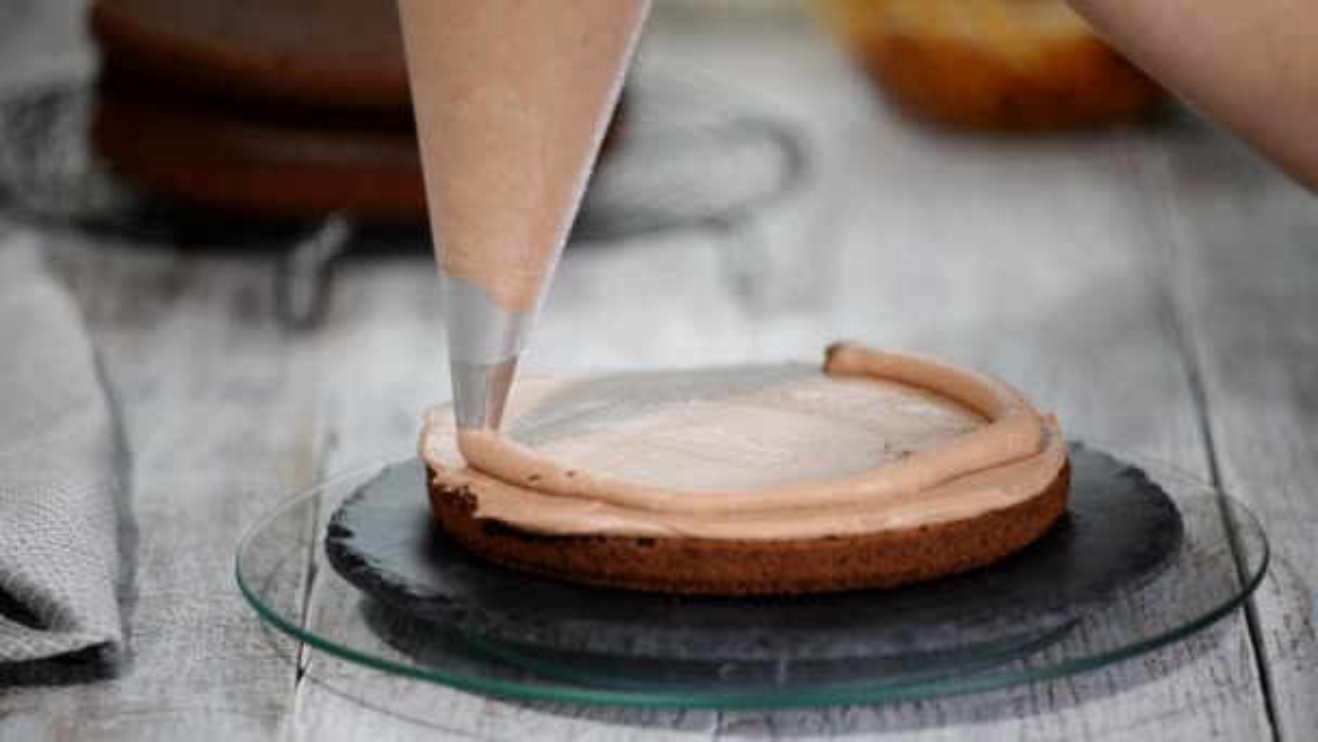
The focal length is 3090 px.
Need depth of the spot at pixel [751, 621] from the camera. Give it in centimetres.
87.8 cm
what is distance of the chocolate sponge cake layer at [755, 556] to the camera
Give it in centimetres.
89.2 cm
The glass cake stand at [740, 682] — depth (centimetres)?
87.6 cm
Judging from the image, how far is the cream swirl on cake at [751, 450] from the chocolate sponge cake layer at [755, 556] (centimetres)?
5.9 cm
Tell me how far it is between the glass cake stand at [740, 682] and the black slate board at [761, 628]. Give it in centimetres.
1.7 cm
